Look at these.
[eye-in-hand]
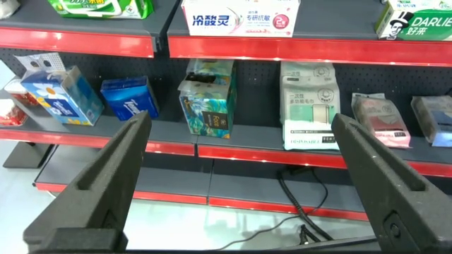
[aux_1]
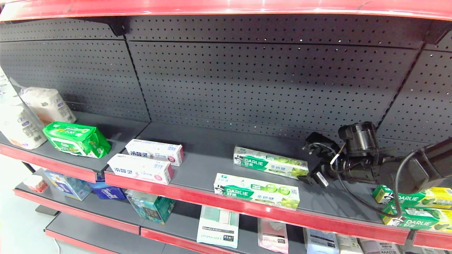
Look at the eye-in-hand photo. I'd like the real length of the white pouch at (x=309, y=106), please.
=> about 23.9 cm
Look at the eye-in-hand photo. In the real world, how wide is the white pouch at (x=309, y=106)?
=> about 16.5 cm
